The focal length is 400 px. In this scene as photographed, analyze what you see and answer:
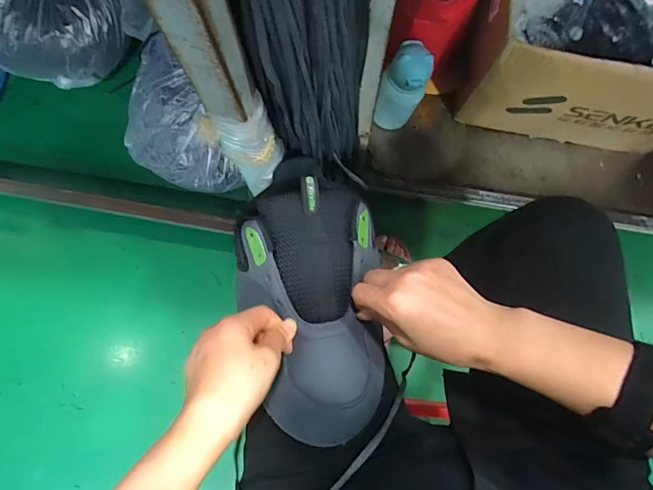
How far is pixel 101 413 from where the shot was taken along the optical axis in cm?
83.0

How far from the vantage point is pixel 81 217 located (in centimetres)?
89.9

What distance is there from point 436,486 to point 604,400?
0.145m

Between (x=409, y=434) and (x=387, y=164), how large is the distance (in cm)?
53.7

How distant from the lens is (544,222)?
46.6 centimetres

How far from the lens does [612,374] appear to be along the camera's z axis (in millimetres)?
259

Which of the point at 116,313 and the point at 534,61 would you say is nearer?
the point at 534,61

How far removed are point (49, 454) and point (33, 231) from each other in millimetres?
474

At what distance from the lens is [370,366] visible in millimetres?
376

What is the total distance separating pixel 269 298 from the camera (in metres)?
0.367

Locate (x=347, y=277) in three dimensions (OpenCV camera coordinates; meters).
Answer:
(0.019, 0.030, 0.373)

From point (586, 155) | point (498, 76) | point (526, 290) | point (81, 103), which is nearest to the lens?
point (526, 290)

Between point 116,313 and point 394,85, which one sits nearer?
point 394,85

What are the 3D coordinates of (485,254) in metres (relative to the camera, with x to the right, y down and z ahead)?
(0.203, 0.011, 0.514)

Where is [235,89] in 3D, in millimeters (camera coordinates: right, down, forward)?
(-58, -100, 259)

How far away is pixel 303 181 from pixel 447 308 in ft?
0.549

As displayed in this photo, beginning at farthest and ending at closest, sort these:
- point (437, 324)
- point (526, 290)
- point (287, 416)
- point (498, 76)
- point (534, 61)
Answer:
point (498, 76), point (534, 61), point (526, 290), point (287, 416), point (437, 324)

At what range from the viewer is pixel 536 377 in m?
0.282

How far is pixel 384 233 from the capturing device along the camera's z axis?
84.0cm

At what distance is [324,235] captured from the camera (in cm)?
37.0

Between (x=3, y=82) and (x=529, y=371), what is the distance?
1.219m

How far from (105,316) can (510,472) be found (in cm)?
82.0

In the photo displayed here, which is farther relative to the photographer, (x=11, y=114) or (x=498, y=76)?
(x=11, y=114)
